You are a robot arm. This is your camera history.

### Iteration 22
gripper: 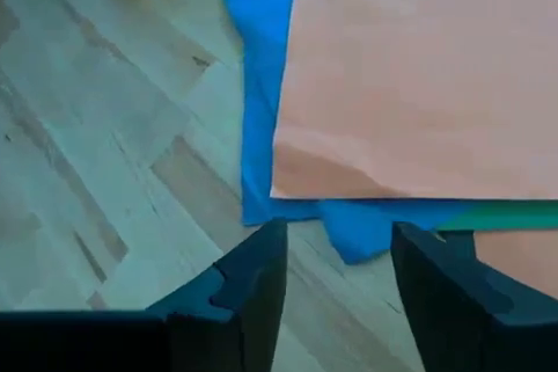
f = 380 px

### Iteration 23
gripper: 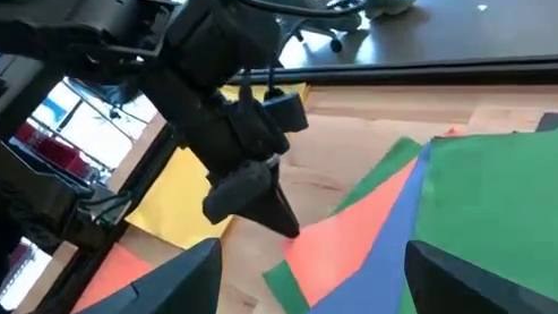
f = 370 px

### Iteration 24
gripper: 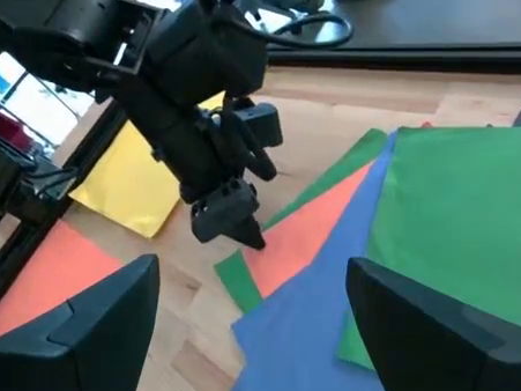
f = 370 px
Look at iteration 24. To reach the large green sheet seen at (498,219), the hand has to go right.

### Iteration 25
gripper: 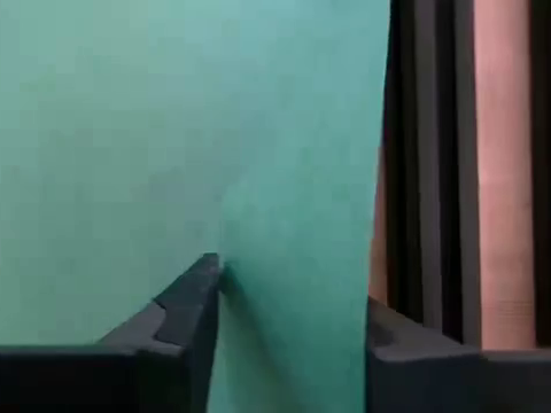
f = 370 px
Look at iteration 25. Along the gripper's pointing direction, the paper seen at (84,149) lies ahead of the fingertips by 26 mm.
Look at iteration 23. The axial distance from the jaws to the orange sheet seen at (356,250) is 231 mm.
